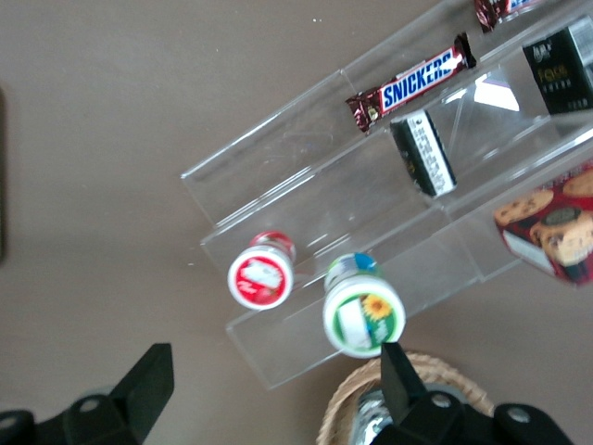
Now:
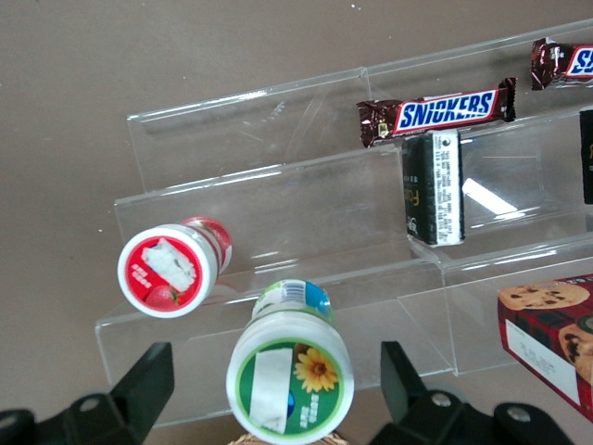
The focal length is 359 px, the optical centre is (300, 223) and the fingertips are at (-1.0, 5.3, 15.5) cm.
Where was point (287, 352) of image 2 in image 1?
[356, 302]
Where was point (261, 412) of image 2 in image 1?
[354, 339]
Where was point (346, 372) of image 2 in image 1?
[396, 301]
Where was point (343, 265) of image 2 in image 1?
[378, 229]
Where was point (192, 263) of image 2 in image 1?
[276, 268]
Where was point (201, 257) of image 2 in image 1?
[280, 261]
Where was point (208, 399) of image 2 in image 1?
[316, 352]
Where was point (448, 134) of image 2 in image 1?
[419, 115]
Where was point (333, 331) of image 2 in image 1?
[381, 280]
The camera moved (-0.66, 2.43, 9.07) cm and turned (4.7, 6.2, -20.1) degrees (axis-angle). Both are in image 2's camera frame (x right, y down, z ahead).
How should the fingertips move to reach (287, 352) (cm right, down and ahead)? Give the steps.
In image 1: (356, 302)
Lens distortion: small, but the point shifts too little to triangulate reliably
Depth ≈ 15.0 cm
Right of the camera = (x - centre x) * depth / focal length = (287 - 300) * 15.0 / 359 = -0.5 cm
Down from the camera = (y - centre y) * depth / focal length = (352 - 223) * 15.0 / 359 = 5.4 cm
Offset = (right, down, depth) - fingertips = (-0.5, 5.4, 15.0) - (-1.0, 5.3, 15.5) = (0.5, 0.1, -0.5) cm
Between the fingers? yes
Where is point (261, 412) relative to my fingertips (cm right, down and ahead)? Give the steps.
In image 1: (354, 339)
Lens distortion: small
Corrected for the turn = (354, 339) rotated by (-4.7, -6.2, 20.1) degrees = (267, 377)
Parallax in y = 377 - 412 = -35 px
Pixels from centre = 377 - 223 = 154 px
Depth = (focal length * move down - pixels from centre * move ahead) / parallax = (359 * 2.43 - 154 * 9.07) / (-35) = (872.37 - 1396.78) / (-35) = -524.41 / (-35) = 15.0 cm
Right of the camera = (x - centre x) * depth / focal length = (261 - 300) * 15.0 / 359 = -1.6 cm
Down from the camera = (y - centre y) * depth / focal length = (412 - 223) * 15.0 / 359 = 7.9 cm
Offset = (right, down, depth) - fingertips = (-1.6, 7.9, 15.0) - (-1.0, 5.3, 15.5) = (-0.6, 2.6, -0.5) cm
Between the fingers? no
